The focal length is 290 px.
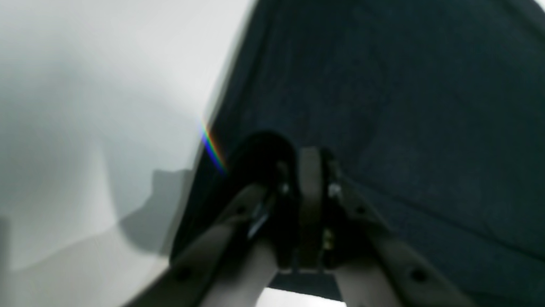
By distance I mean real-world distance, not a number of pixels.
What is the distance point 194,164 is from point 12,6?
0.369ft

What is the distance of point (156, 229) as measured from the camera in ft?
0.519

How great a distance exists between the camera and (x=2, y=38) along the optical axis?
0.495 feet

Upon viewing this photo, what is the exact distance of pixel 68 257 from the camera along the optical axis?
145mm

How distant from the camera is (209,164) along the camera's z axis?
0.557 ft

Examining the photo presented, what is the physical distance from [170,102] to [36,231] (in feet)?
0.289

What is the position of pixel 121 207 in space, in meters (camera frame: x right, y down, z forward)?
(-0.077, 0.028, 0.154)

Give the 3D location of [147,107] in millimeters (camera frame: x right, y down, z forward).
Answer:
(-66, -24, 164)

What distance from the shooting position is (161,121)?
165 millimetres

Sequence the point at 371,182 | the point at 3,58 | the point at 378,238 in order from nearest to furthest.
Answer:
the point at 378,238, the point at 3,58, the point at 371,182

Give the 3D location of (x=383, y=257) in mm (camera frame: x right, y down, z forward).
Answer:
(26, 24, 63)

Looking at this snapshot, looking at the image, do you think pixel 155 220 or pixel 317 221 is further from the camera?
pixel 155 220

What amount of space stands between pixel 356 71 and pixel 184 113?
0.131m

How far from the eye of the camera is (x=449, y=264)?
223 millimetres

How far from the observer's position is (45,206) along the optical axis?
14.6cm

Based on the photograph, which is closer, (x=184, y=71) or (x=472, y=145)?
(x=184, y=71)

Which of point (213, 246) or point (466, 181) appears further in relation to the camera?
point (466, 181)

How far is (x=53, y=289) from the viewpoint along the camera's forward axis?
0.465ft

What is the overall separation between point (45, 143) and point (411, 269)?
168 mm

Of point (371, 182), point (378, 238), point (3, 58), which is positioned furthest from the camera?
point (371, 182)

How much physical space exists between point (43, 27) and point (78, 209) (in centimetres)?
9.1

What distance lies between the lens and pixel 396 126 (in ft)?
0.740

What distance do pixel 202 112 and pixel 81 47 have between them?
65 millimetres
